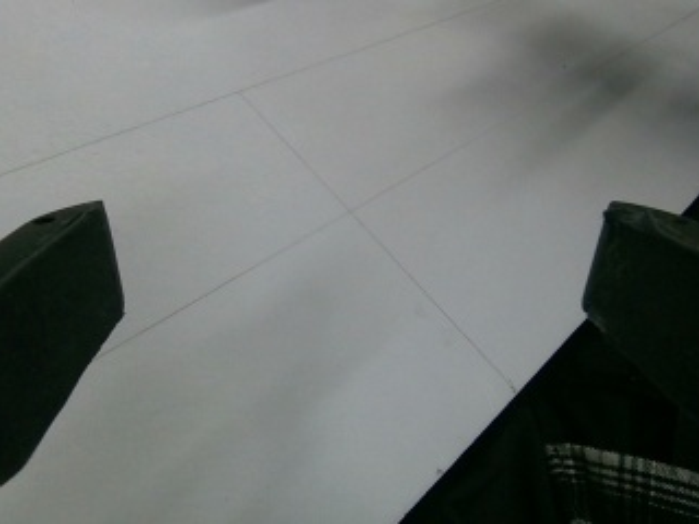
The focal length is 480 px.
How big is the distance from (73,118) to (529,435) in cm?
24.6

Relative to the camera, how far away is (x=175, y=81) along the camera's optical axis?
0.797ft

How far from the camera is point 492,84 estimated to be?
1.034 feet

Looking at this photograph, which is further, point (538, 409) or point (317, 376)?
point (538, 409)

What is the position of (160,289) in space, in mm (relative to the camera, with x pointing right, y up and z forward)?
(-74, -11, 182)

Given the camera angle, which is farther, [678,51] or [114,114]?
[678,51]

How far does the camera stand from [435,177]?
25.6cm

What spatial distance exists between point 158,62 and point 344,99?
0.337ft

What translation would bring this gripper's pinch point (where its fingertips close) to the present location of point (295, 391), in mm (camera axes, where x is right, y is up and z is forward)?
(-18, -53, 68)

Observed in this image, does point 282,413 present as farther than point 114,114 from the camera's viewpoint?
No

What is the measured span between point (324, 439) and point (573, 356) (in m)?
0.13

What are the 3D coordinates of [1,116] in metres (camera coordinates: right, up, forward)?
(-0.157, 0.066, 0.203)

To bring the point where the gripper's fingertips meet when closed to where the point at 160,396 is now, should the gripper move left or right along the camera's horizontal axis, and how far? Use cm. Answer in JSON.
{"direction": "left", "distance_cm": 6.4}

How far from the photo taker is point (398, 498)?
0.17 metres

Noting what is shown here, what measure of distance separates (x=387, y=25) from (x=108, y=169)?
213 mm

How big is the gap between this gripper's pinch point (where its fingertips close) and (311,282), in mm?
96

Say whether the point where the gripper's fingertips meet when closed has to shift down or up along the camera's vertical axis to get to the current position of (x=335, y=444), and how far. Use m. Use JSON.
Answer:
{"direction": "down", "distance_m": 0.070}

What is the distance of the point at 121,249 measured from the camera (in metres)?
0.18

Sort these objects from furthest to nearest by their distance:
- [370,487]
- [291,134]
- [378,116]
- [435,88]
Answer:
[435,88]
[378,116]
[291,134]
[370,487]

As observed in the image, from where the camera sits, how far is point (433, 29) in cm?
33.1

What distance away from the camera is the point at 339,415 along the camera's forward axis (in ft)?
0.58

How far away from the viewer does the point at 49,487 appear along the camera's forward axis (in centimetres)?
13.8

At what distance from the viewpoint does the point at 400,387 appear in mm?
188

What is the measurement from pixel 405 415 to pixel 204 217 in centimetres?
11.8

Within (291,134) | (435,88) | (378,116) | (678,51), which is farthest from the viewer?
(678,51)

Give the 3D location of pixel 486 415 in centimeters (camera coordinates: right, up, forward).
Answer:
(5.4, -6.1, 19.2)

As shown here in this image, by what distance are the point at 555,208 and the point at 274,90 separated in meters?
0.17
